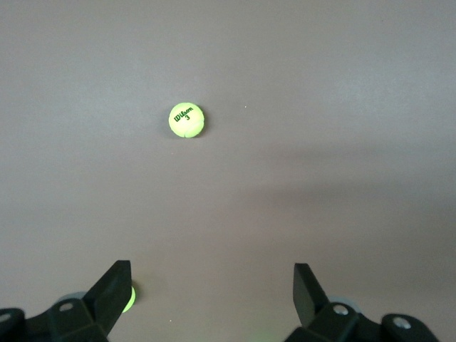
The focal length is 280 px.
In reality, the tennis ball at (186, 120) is 6.6 centimetres wide.
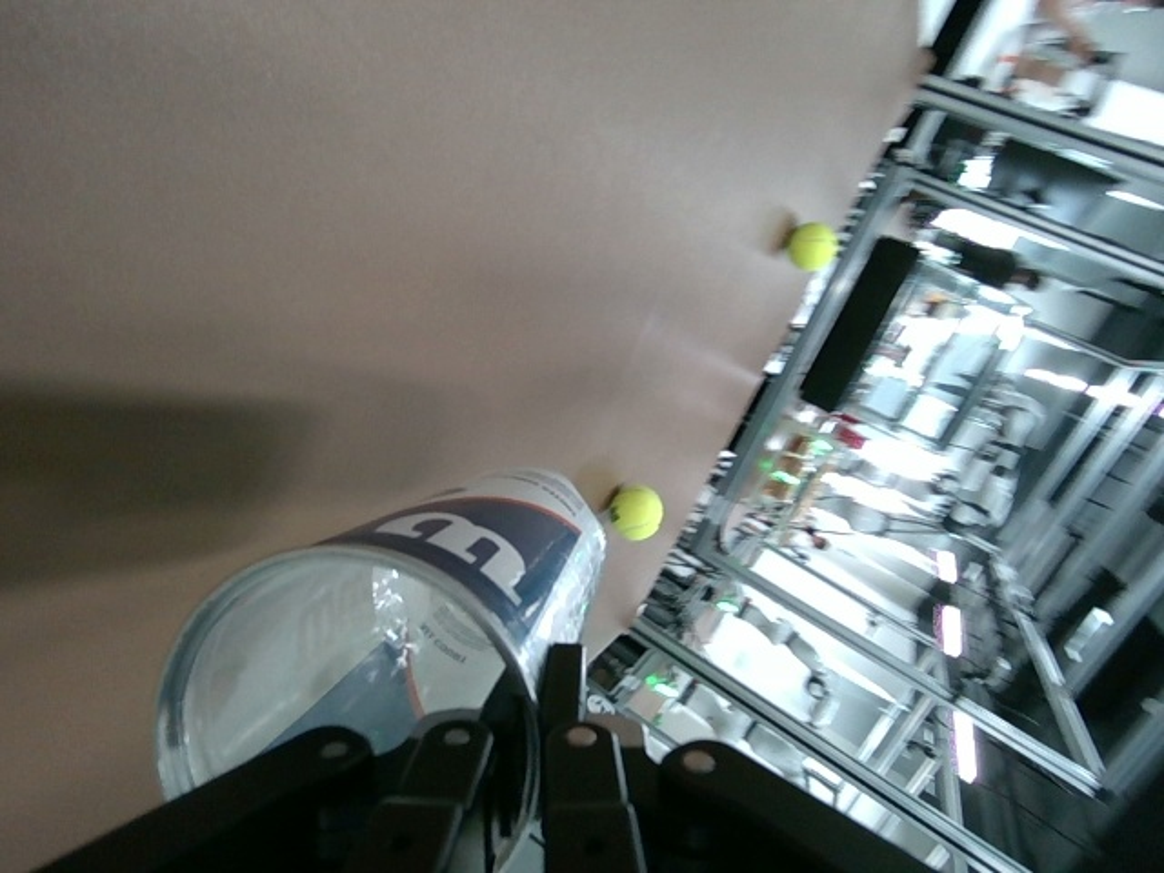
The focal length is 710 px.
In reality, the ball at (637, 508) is 6.5 centimetres wide.
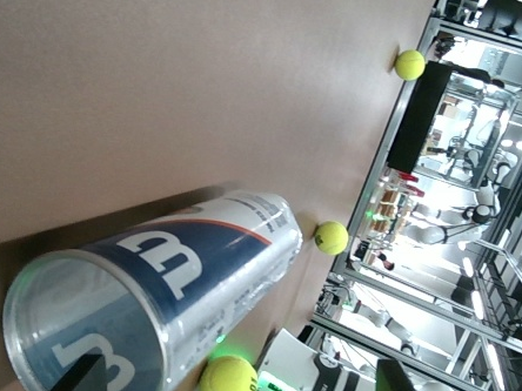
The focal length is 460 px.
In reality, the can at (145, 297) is 7.0 centimetres wide.
